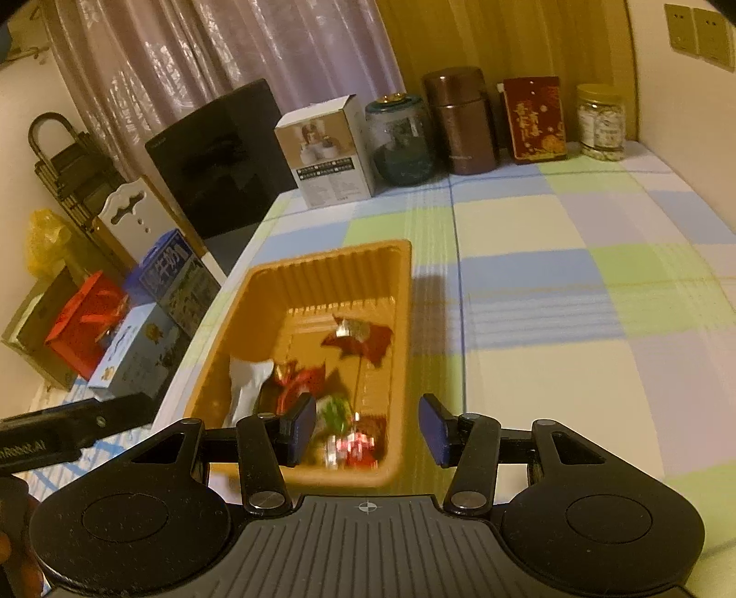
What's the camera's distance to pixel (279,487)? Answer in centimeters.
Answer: 6.1
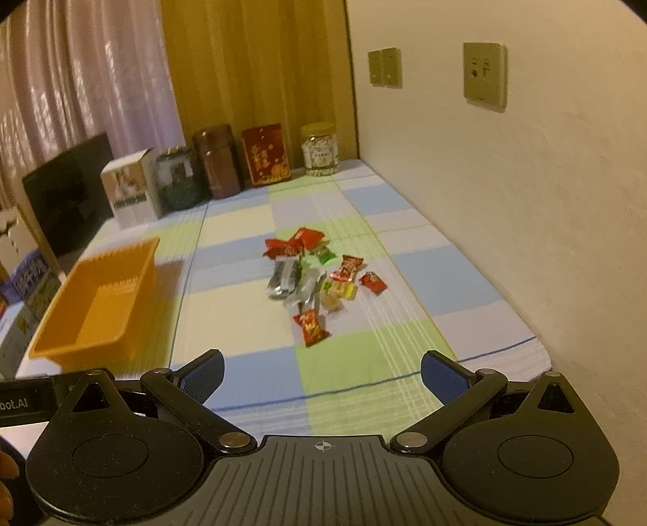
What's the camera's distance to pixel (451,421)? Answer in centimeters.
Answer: 6.2
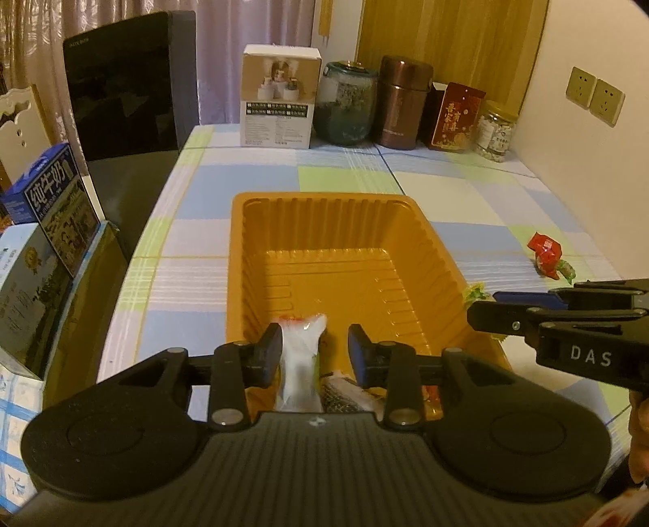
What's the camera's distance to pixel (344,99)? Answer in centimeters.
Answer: 52.0
